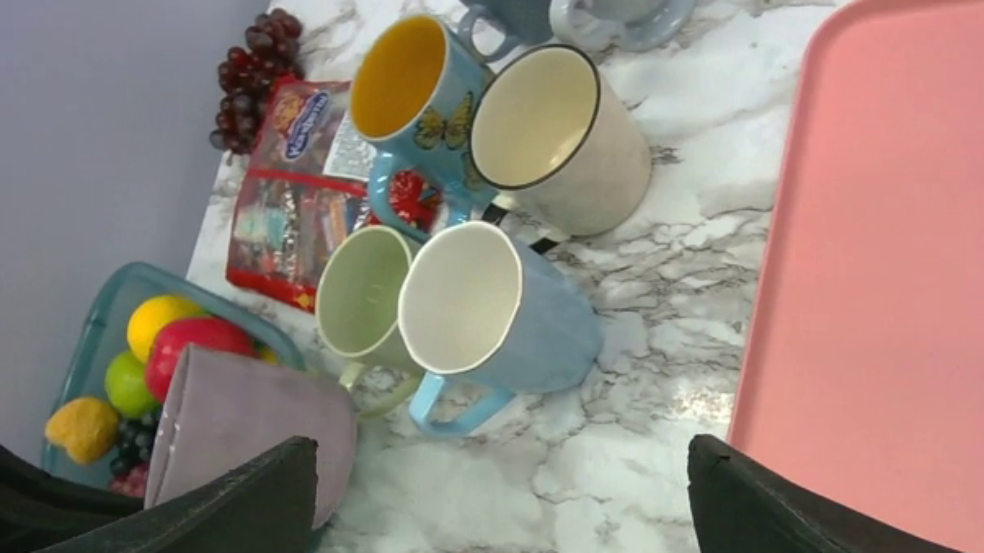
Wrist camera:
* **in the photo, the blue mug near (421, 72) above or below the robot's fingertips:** above
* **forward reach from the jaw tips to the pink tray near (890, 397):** 109 mm
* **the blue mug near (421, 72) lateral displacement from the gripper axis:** left: 59 mm
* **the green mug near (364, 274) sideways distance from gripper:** left: 106 mm
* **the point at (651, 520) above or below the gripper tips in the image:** below
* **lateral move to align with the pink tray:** right: 186 mm
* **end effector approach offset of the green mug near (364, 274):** 261 mm
